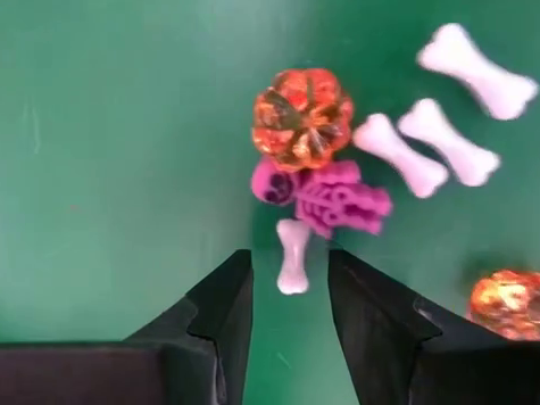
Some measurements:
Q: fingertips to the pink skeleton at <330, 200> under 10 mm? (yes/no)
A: no
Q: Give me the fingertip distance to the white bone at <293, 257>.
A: ~0.3 cm
